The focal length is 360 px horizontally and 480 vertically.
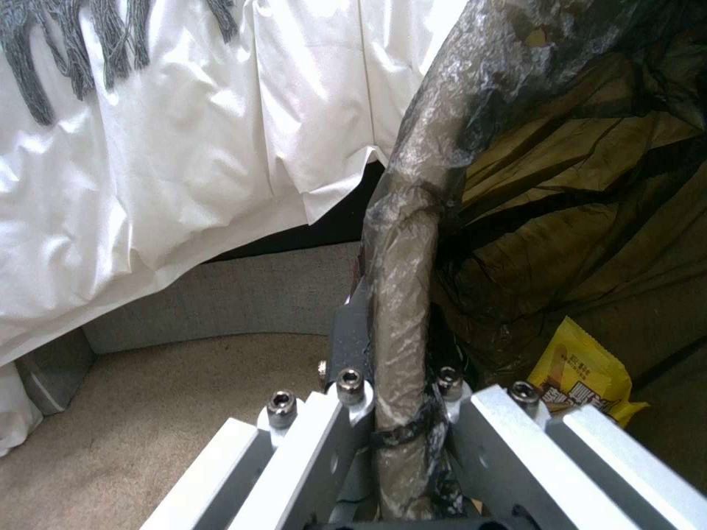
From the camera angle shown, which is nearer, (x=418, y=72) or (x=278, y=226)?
(x=418, y=72)

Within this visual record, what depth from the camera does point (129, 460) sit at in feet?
1.856

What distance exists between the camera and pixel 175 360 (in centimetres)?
71.8

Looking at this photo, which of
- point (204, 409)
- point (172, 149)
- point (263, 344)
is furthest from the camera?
point (263, 344)

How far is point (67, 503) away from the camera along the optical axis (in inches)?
20.83

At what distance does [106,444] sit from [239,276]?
30.1 cm

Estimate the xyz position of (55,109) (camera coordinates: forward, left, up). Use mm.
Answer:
(437, 367, 147)

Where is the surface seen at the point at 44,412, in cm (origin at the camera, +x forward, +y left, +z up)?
(63.6, 55.5, -19.5)

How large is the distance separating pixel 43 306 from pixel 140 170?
0.244 metres

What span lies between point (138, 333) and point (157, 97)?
46.8 centimetres

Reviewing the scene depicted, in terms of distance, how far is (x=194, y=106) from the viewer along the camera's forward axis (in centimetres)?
43.0

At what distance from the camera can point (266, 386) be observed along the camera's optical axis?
64.7cm

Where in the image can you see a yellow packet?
[585,375]

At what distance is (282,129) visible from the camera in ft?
1.365

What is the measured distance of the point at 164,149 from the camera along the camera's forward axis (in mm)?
441

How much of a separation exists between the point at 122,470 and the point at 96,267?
0.242 metres

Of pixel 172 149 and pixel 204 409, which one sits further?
pixel 204 409

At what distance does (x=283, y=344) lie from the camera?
71.6cm
